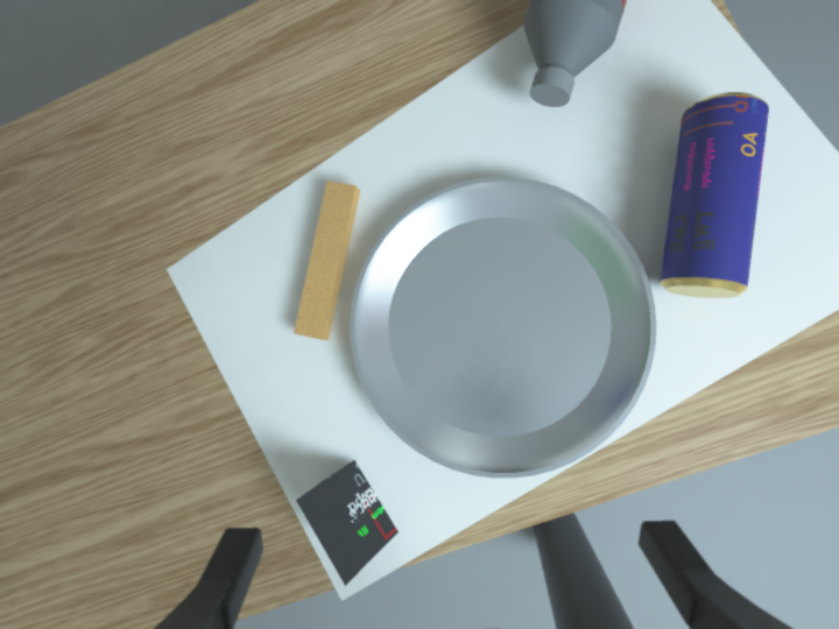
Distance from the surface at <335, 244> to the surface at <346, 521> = 22cm
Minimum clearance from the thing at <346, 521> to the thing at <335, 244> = 10cm
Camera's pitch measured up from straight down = 10 degrees
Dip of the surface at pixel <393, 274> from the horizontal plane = 29 degrees
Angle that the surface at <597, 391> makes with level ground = 28 degrees
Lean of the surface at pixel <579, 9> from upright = 57 degrees
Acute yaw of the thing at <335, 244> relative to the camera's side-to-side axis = 78 degrees
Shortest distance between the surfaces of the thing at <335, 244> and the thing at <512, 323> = 2cm
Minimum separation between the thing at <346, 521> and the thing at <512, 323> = 5cm
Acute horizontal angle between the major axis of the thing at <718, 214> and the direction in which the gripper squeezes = 80 degrees
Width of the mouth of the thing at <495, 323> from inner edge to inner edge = 22cm
